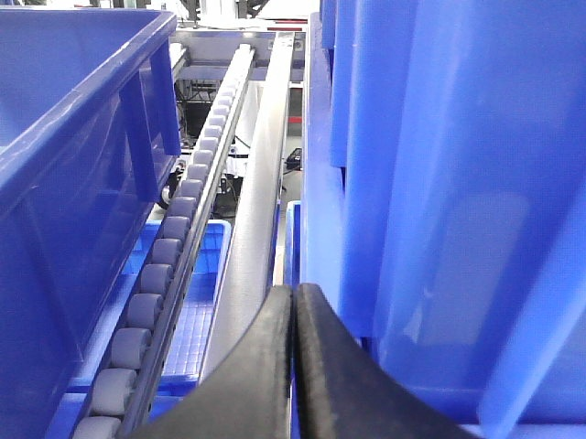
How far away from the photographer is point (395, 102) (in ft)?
0.444

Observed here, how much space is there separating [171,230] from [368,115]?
0.345 meters

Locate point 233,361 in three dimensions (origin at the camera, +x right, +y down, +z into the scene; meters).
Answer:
(-0.010, 0.028, 0.079)

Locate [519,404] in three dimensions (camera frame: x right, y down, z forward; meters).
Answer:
(0.070, 0.062, 0.141)

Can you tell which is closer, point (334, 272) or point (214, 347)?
point (334, 272)

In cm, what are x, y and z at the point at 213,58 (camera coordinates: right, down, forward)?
(-17.5, -32.6, 100.7)

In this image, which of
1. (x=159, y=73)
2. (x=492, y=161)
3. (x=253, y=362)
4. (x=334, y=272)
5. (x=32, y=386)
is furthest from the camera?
(x=159, y=73)

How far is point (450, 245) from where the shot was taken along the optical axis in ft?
0.397

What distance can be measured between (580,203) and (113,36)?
1.672ft

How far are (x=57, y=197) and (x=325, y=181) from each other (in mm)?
159

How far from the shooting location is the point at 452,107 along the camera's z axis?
9.7 centimetres

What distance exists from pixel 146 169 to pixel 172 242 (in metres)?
0.073

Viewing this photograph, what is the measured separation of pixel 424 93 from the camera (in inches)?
4.46

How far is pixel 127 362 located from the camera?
0.329 metres

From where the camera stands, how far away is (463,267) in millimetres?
126

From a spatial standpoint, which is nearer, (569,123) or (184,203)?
(569,123)

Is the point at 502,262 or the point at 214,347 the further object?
the point at 214,347

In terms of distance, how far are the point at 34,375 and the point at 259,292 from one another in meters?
0.155

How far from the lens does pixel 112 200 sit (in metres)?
0.359

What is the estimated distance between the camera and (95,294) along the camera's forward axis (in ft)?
1.079

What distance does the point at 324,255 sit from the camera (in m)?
0.183

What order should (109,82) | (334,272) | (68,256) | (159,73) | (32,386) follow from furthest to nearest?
(159,73) → (109,82) → (68,256) → (32,386) → (334,272)

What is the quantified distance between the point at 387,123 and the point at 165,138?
1.342 feet
